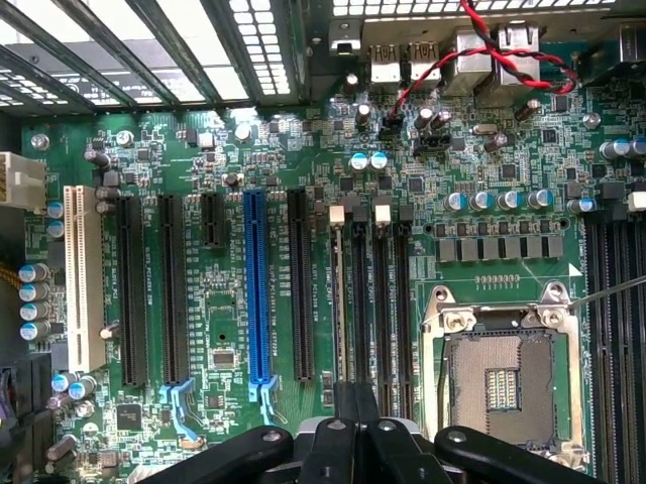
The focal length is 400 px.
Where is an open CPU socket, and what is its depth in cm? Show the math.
Position in the image: (503, 383)
Edge pixels: (423, 379), (580, 374)
Span in pixels = sqrt((580 - 423)^2 + (379 - 374)^2) = 157 px
True span ≈ 7.7 cm
Depth = focal length * true span / span in pixels = 400 * 7.7 / 157 = 19.6 cm
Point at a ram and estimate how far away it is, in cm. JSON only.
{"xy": [338, 303], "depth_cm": 19.2}
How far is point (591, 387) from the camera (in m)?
0.192
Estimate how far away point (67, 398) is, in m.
0.186
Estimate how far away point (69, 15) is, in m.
0.118
